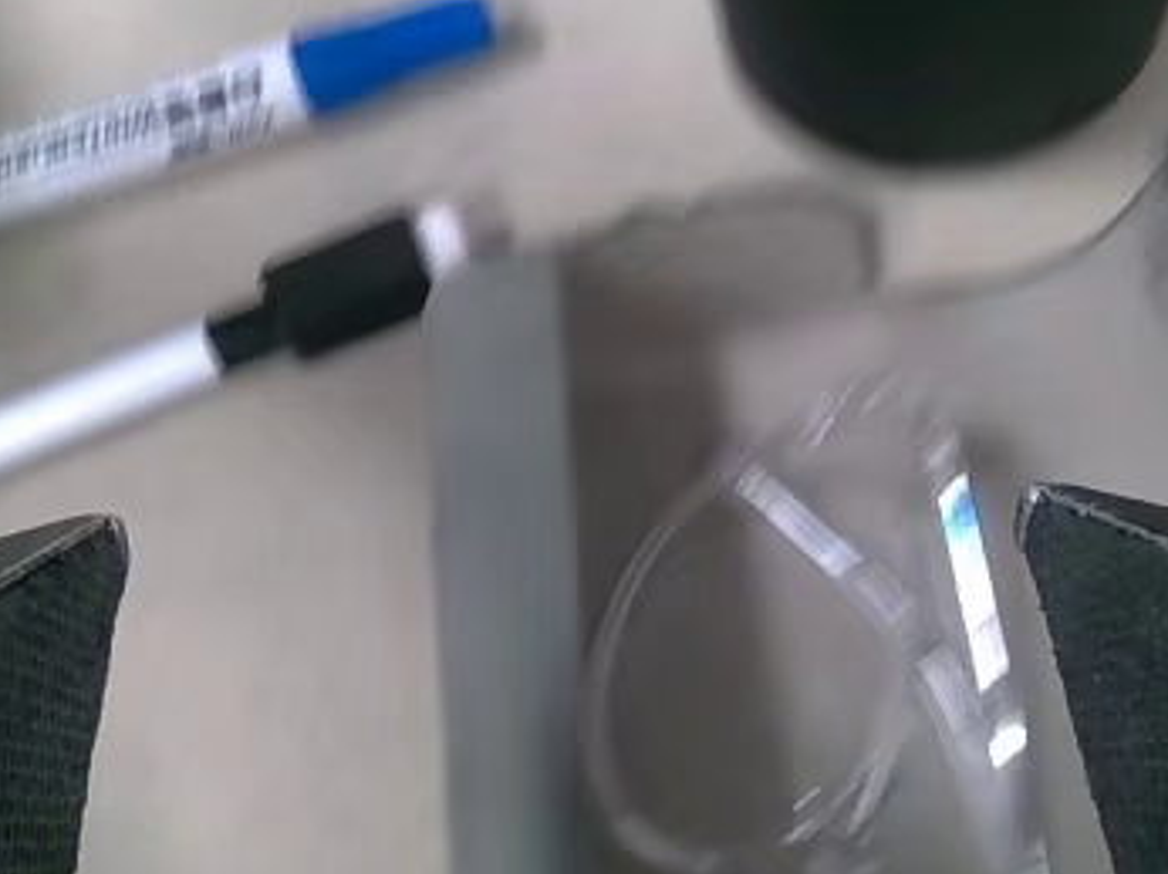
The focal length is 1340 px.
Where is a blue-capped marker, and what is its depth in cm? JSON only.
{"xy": [261, 92], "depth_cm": 20.7}
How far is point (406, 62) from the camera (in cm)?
20.4
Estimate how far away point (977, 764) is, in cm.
13.9
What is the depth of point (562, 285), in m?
0.146
